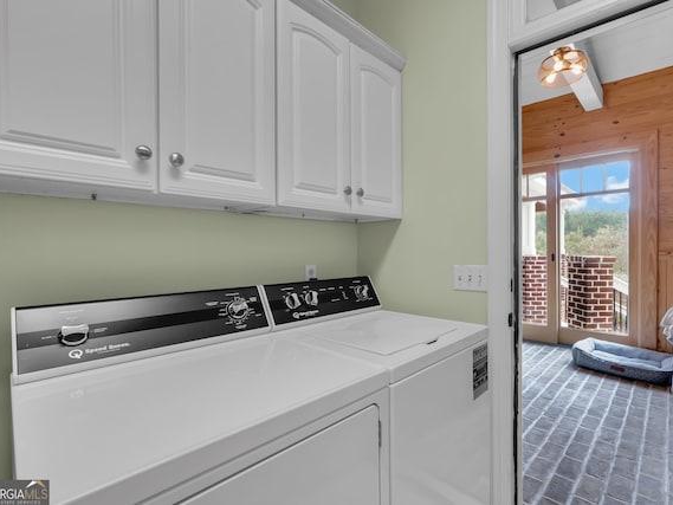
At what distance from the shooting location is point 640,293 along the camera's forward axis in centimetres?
362

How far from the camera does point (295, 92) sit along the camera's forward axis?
1290mm

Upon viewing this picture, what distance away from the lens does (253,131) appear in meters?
1.18

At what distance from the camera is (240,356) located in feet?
3.47

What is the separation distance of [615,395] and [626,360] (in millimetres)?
679

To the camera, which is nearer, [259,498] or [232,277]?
[259,498]

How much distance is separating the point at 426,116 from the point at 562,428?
2.37m

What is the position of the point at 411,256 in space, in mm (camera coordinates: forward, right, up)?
(1710, 390, -19)

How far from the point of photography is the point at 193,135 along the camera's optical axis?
104 centimetres

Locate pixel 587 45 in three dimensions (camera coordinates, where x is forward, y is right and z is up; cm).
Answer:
(303, 237, 196)

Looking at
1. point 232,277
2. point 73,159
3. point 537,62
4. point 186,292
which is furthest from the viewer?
point 537,62

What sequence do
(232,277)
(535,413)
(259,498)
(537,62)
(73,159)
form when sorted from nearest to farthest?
(259,498)
(73,159)
(232,277)
(535,413)
(537,62)

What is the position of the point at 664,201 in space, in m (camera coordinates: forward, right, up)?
(3.47, 3.60, 0.56)

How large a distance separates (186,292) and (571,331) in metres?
4.70

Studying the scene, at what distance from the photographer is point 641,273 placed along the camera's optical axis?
3.60m

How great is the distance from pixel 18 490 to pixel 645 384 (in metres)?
4.20

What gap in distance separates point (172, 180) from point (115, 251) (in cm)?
37

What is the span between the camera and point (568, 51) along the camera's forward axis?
8.17ft

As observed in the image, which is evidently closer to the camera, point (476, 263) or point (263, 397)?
point (263, 397)

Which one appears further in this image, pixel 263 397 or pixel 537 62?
pixel 537 62

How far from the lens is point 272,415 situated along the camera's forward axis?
0.67 metres

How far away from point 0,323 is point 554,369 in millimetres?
4161

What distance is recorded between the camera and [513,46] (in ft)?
4.45
